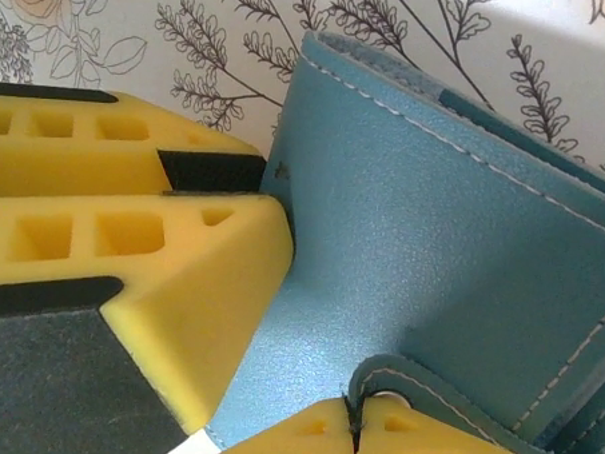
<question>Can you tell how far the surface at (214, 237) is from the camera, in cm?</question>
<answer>8.4</answer>
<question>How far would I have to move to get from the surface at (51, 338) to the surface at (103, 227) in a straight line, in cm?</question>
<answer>2.1</answer>
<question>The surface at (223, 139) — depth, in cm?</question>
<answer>10.9</answer>
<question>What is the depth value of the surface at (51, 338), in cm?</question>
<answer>6.8</answer>
